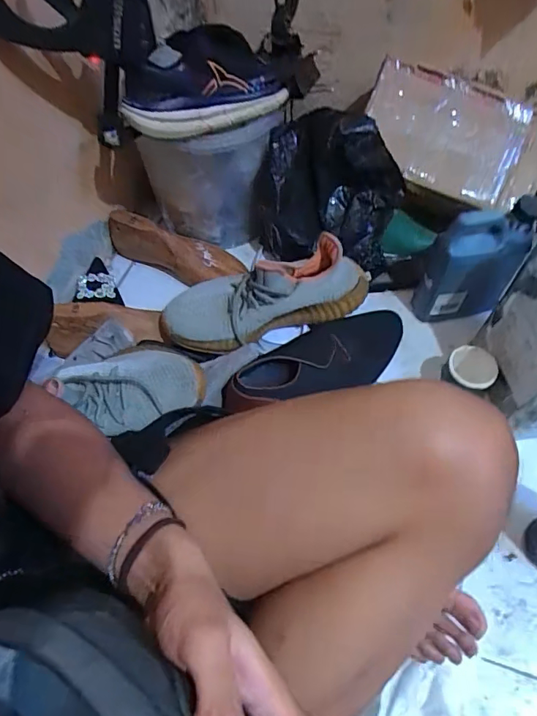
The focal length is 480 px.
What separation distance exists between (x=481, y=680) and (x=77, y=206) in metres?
0.78

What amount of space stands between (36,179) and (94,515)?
18.74 inches

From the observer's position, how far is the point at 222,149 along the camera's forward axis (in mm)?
645

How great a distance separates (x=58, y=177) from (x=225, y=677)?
25.00 inches

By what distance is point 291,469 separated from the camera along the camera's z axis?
311 millimetres

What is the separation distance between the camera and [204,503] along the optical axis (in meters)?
0.34

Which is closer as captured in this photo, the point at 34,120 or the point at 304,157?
the point at 34,120

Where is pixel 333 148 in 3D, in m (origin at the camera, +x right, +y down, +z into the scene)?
(0.092, -0.298, 0.677)

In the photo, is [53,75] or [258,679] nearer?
[258,679]

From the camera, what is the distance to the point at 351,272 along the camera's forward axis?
67.4cm

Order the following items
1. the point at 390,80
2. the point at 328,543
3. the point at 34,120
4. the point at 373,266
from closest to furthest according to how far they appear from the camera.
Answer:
the point at 328,543 → the point at 34,120 → the point at 390,80 → the point at 373,266

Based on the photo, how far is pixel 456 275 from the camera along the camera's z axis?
66.5 centimetres

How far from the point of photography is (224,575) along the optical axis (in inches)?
12.76

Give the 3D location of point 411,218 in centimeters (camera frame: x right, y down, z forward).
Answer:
(23.0, -22.4, 76.4)

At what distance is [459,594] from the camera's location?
1.554 feet

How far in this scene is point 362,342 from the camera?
0.71 meters

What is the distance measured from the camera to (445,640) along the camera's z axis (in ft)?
1.60

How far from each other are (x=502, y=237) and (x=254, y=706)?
23.71 inches

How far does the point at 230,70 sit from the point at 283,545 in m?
0.57

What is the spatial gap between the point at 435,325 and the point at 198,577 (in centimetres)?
59.8

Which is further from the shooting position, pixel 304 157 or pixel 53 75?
pixel 304 157

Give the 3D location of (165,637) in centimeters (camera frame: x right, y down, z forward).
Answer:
(-5.3, 14.4, 24.6)

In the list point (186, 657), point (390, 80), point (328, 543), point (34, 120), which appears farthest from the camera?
point (390, 80)
